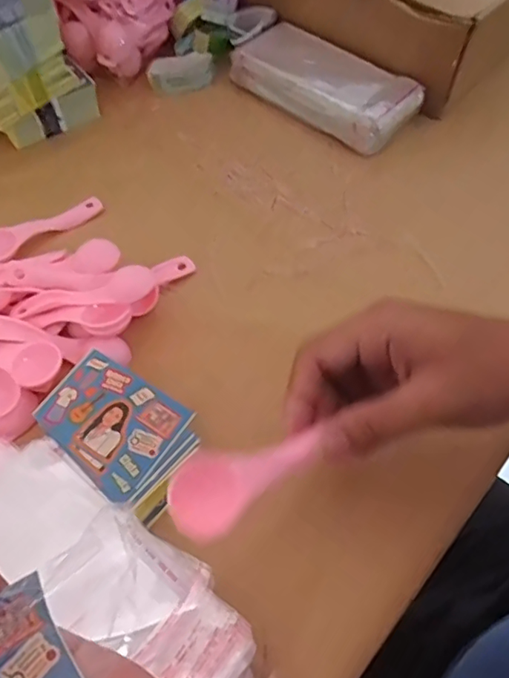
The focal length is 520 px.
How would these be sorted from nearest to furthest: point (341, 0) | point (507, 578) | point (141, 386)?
point (141, 386) < point (507, 578) < point (341, 0)

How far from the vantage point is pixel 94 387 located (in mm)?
358

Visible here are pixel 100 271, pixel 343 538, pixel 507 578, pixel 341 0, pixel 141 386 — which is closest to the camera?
pixel 343 538

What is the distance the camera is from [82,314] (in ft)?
1.257

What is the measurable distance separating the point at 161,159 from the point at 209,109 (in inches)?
3.83

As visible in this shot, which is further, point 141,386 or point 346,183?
point 346,183

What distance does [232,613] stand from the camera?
0.286 metres

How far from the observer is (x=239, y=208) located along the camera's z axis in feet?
1.548

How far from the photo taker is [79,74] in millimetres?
528

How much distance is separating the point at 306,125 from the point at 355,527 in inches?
15.47

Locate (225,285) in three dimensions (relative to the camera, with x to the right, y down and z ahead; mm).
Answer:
(-24, -45, 437)

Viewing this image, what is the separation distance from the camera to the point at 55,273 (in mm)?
408

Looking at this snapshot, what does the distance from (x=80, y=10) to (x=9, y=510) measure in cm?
51.2

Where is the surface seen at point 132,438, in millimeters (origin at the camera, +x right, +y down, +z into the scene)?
(-79, 64, 338)

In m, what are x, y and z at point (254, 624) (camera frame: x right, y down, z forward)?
(0.000, 0.162, 0.297)

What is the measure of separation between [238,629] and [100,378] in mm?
180

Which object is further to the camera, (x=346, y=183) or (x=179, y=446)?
(x=346, y=183)

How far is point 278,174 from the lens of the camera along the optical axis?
49.3cm

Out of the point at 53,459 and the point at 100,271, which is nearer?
the point at 53,459

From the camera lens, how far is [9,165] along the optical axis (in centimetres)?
52.0

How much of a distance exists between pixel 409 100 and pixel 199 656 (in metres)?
0.505

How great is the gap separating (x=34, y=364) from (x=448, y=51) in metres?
0.449

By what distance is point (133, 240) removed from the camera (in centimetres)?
45.8
